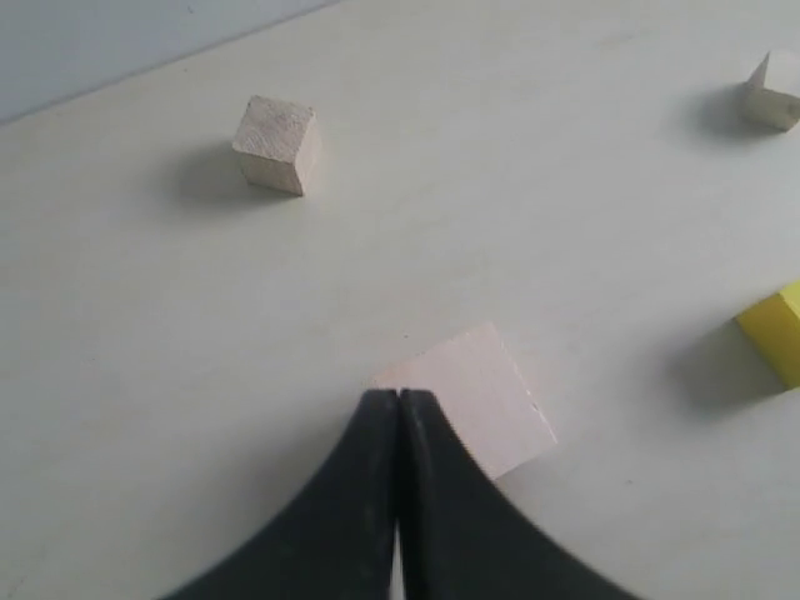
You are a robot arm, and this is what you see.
Q1. For the smaller pale wood cube at (276, 143) to come early in a sideways sweep across the picture, which side should the sweep start on, right or left?
[A] right [B] left
A1. [B] left

Q2. If a text caption were centered exactly between the mid-size pale cube at (773, 86) and the smaller pale wood cube at (276, 143), on which side of the caption would the smaller pale wood cube at (276, 143) be: left or right?
[A] right [B] left
A2. [B] left

Q3. Is the left half of the image free of the yellow cube at (770, 324)?
[A] yes [B] no
A3. [A] yes

